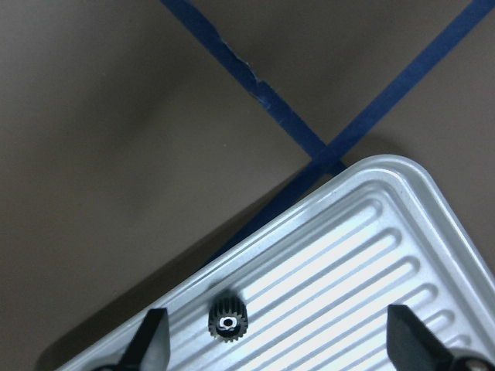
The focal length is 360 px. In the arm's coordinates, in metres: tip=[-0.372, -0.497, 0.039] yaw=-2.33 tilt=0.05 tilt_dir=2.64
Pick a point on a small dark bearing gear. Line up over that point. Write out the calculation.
Small dark bearing gear: at (227, 320)
Going straight down, the gripper lands at: (269, 277)
Error right in the image: about -0.024 m
Error up in the image: about -0.023 m
Image right, in the arm's axes = (cos(yaw), sin(yaw)) = (cos(-2.33), sin(-2.33)) = (-0.688, -0.725)
Image up, in the arm's axes = (-sin(yaw), cos(yaw)) = (0.725, -0.688)
Move = error right * image right + error up * image up = -0.024 * (-0.688, -0.725) + (-0.023) * (0.725, -0.688) = (0.000, 0.033) m
Target = tip + move = (-0.372, -0.497) + (0.000, 0.033) = (-0.372, -0.464) m
Distance to move = sqrt(0.000^2 + 0.033^2) = 0.033 m
Lined up to begin with (within 0.02 m)? 0.033 >= 0.02, so no
